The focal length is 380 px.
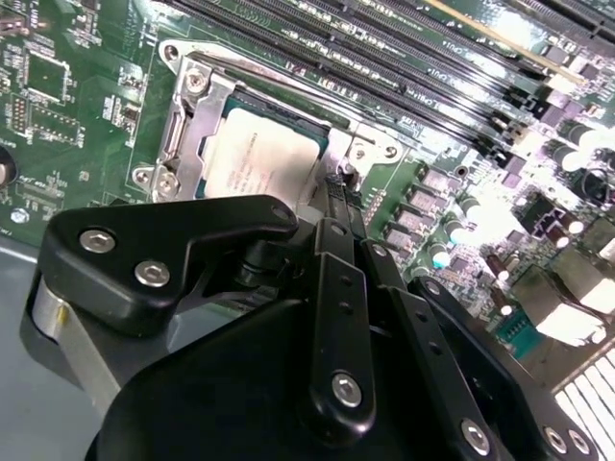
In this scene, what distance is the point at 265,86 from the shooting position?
0.476ft

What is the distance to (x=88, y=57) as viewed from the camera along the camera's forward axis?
0.146m

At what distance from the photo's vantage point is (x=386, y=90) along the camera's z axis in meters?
0.145

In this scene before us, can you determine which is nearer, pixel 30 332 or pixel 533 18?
pixel 30 332

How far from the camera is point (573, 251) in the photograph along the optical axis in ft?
0.561

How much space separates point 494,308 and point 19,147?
241 millimetres

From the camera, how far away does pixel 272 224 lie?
10.5cm

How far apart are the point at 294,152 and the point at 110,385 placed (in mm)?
109

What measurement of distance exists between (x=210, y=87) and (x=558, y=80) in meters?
0.120

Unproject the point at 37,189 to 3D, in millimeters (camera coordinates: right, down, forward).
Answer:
(-125, -18, 177)

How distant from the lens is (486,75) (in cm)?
14.0

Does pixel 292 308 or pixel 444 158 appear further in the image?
pixel 444 158

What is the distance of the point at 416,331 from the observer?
0.085 meters

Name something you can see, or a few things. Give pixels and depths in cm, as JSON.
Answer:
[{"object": "metal-framed socket", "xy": [183, 125], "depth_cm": 15.2}, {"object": "cpu", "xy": [254, 157], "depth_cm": 15.5}]

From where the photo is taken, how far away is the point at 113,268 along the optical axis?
0.224 feet

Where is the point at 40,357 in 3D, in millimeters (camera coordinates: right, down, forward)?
(-56, 27, 80)

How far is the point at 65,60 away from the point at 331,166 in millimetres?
112

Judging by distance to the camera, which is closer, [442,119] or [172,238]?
[172,238]
